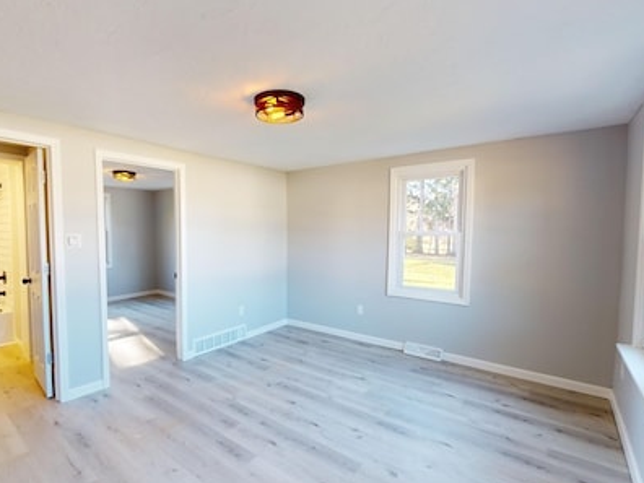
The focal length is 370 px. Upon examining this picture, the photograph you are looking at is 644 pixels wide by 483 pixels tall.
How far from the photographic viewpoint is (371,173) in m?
4.51

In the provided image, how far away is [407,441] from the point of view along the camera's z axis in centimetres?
251

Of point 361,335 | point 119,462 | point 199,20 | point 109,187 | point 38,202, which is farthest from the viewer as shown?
point 109,187

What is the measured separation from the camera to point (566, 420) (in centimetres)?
290

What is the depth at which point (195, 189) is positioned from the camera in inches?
152

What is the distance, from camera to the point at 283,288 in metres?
5.23

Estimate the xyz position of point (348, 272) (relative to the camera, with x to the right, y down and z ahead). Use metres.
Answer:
(0.29, 0.40, 4.74)

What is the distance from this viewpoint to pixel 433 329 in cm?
415

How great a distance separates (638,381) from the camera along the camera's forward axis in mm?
2095

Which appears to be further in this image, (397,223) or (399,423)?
(397,223)

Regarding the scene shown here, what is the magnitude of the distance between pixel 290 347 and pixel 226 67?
3.28m

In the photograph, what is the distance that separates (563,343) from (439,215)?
5.27ft

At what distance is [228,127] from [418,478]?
2732 mm

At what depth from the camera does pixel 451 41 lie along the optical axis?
173cm

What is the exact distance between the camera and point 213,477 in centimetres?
200

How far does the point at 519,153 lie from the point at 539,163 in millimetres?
184

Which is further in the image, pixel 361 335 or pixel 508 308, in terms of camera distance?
pixel 361 335

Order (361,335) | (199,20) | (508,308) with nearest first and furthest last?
(199,20)
(508,308)
(361,335)

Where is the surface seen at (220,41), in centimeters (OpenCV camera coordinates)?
(-46, -88, 159)

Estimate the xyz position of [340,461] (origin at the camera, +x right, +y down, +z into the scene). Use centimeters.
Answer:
(9, 135, 224)

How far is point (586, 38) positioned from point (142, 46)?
1.96 meters

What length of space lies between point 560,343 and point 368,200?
2.33m

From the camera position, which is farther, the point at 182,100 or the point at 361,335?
the point at 361,335
